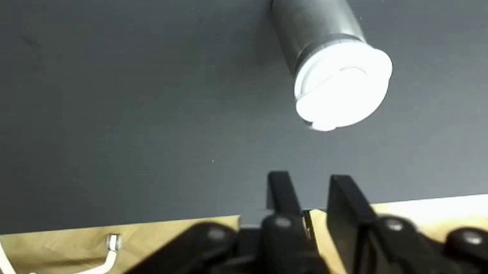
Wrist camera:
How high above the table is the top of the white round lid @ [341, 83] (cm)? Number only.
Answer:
24.8
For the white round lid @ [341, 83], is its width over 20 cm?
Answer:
no
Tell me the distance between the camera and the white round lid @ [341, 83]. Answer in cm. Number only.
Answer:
42.9
